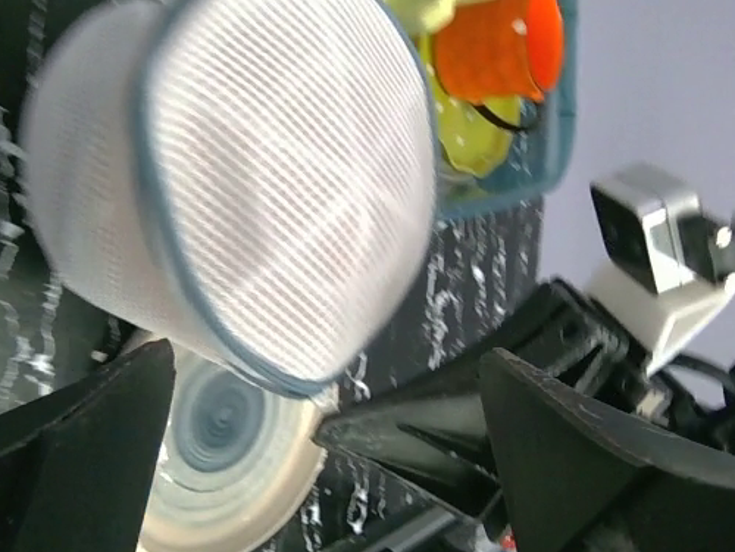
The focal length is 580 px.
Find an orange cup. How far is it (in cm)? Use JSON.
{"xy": [500, 47], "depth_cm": 45.2}
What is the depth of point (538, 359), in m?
0.23
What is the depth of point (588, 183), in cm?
78.9
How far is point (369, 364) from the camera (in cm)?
51.1
